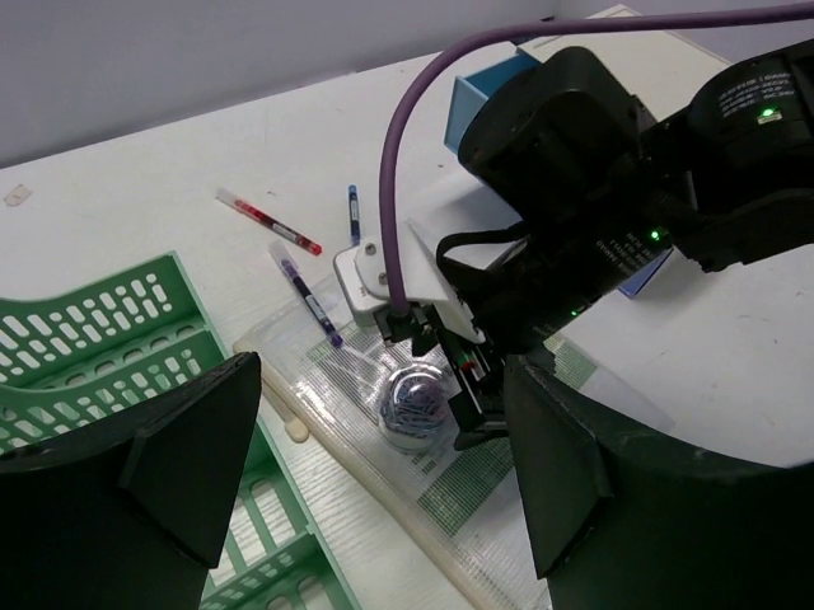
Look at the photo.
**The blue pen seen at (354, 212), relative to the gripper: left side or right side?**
Easy: left.

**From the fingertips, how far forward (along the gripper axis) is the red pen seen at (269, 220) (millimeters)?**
Approx. 326 mm.

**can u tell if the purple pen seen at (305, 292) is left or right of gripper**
Easy: left.

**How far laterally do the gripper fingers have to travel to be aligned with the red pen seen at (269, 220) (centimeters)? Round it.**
Something like 13 cm left.

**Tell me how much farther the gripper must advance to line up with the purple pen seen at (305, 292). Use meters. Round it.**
The purple pen seen at (305, 292) is 0.23 m ahead.

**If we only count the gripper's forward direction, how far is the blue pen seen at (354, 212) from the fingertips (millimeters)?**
343 mm more.

